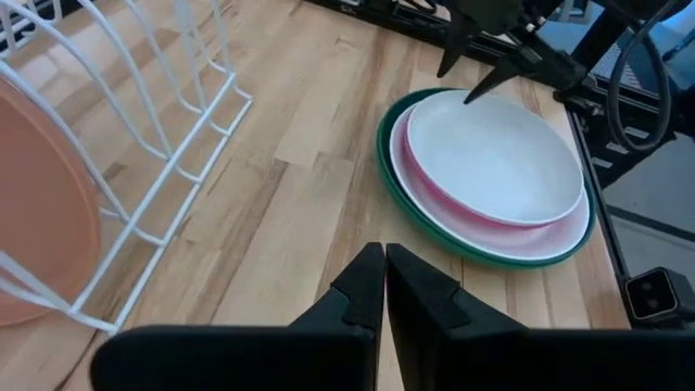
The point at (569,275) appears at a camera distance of 14.7 inches.
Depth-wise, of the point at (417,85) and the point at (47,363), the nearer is the point at (47,363).
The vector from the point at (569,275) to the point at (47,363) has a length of 18.0 inches.
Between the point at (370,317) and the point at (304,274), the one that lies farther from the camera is the point at (304,274).
